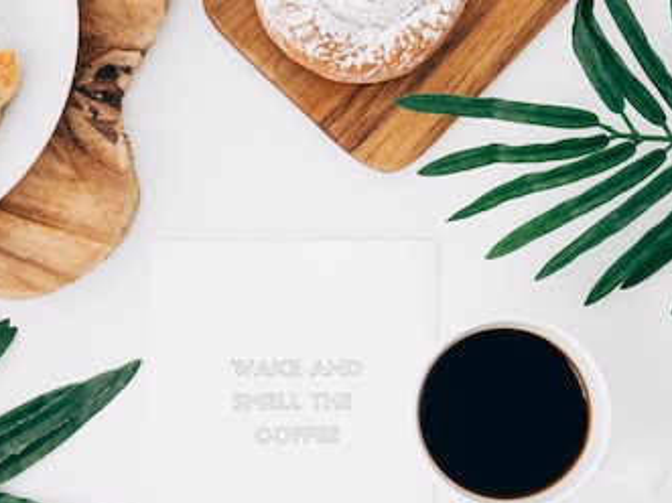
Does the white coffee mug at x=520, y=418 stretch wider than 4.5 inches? No
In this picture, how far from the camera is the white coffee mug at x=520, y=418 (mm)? 777
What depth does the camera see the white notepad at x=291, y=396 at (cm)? 82
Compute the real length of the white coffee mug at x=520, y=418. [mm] 121
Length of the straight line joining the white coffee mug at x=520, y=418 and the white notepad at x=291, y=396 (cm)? 12
